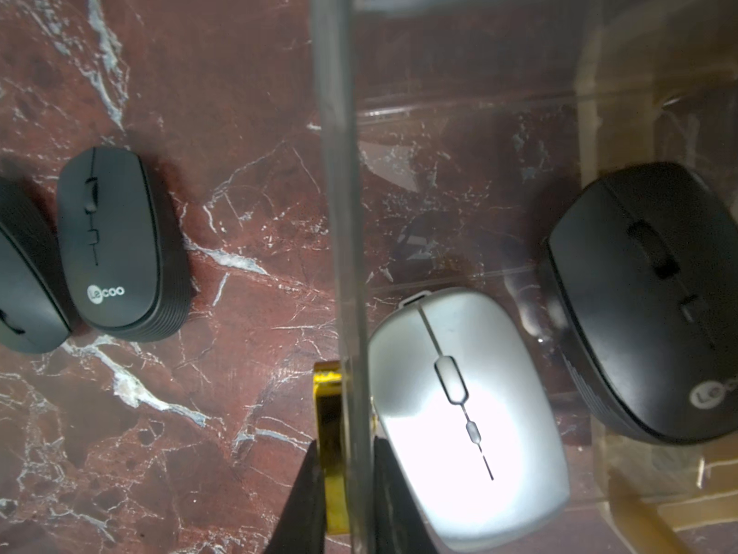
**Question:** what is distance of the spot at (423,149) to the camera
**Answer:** 15.5 cm

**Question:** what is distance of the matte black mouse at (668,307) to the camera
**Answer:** 11.8 cm

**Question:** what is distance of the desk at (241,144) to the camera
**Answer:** 15.8 cm

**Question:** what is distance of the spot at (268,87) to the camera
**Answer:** 15.2 cm

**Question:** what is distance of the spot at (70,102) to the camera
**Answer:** 15.7 cm

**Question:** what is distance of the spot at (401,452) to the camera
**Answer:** 11.7 cm

